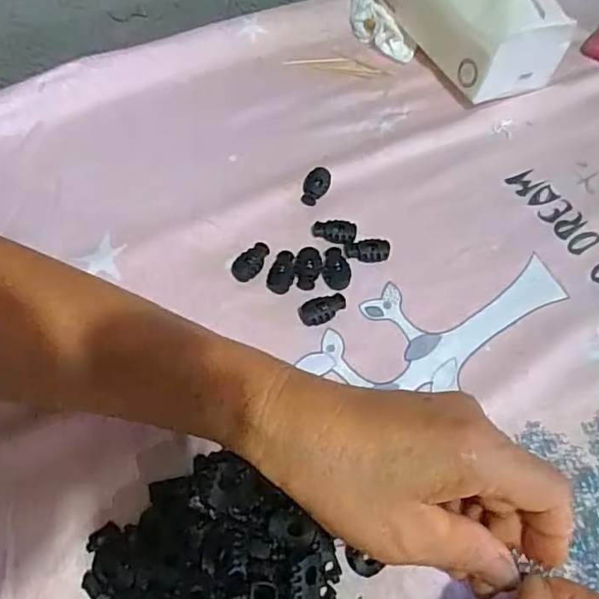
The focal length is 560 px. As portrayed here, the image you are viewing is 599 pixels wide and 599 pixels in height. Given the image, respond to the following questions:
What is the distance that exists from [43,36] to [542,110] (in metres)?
0.607

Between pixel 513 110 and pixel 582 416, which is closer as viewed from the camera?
pixel 582 416

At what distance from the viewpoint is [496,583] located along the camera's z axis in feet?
0.780

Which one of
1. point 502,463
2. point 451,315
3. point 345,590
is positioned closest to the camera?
point 502,463

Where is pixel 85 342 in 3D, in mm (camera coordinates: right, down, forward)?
(-94, 19, 254)

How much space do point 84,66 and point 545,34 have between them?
0.355 metres

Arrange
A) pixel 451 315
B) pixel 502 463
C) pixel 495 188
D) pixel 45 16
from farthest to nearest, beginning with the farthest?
pixel 45 16
pixel 495 188
pixel 451 315
pixel 502 463

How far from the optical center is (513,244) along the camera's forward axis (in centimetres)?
38.4

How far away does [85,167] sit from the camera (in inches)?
16.39

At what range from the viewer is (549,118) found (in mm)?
449

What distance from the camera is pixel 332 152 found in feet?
1.409

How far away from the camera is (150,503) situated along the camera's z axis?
0.287 meters

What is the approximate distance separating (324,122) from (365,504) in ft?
1.048

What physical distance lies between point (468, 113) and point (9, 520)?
0.413m

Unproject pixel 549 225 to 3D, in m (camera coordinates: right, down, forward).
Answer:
(0.180, -0.053, 0.394)

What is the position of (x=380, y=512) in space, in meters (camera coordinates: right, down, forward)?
(0.031, 0.081, 0.215)

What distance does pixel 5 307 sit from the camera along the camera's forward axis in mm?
259

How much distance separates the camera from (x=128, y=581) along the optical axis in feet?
0.858

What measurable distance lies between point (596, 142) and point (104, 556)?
0.446 metres

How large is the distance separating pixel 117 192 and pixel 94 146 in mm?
50

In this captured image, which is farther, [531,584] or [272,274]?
[272,274]

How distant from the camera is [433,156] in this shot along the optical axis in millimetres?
426
